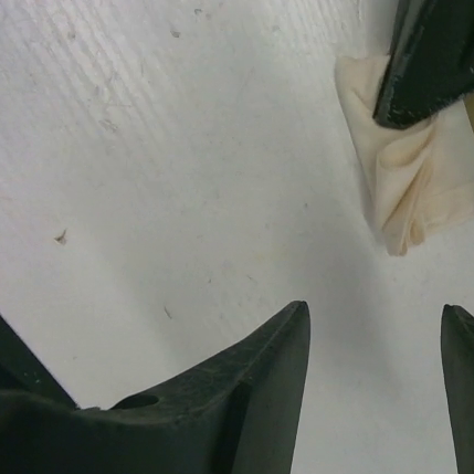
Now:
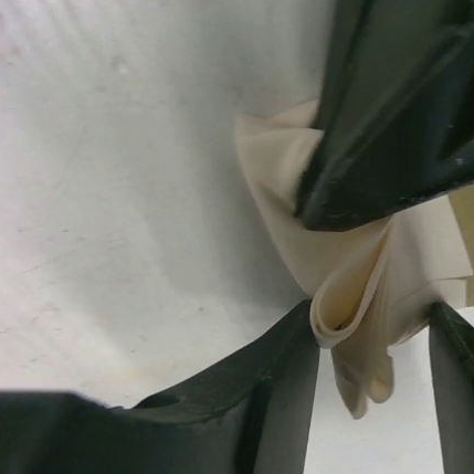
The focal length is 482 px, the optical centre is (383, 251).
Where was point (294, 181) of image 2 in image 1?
[374, 91]
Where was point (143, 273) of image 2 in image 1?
[273, 172]
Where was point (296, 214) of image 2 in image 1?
[374, 115]
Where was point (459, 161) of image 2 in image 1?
[472, 71]
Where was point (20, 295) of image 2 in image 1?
[199, 184]
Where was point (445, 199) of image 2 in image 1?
[468, 118]
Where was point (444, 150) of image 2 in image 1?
[463, 56]
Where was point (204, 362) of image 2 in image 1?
[305, 253]
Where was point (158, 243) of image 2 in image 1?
[285, 150]
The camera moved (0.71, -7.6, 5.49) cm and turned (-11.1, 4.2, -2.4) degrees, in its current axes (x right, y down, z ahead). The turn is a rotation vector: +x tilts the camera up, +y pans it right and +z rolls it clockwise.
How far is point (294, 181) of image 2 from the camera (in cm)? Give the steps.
Same point in image 1: (374, 91)
Lens distortion: small
With the camera's turn undone = (374, 91) rotated by (11.1, -4.2, 2.4) degrees = (345, -23)
Disparity in y = -23 − 181 = -204 px
Pixels from centre = -23 − 251 = -274 px
Depth = (focal length × move down − pixels from centre × move ahead) ÷ disparity = (482 × (-7.6) − (-274) × 5.49) ÷ (-204) = (-3663.2 − (-1504.26)) ÷ (-204) = -2158.94 ÷ (-204) = 10.6 cm
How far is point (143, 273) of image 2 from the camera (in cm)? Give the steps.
Same point in image 1: (273, 172)
Lens distortion: small
With the camera's turn undone = (273, 172) rotated by (11.1, -4.2, 2.4) degrees = (234, 63)
Disparity in y = 63 − 273 = -210 px
Pixels from centre = 63 − 251 = -188 px
Depth = (focal length × move down − pixels from centre × move ahead) ÷ disparity = (482 × (-7.6) − (-188) × 5.49) ÷ (-210) = (-3663.2 − (-1032.12)) ÷ (-210) = -2631.08 ÷ (-210) = 12.5 cm
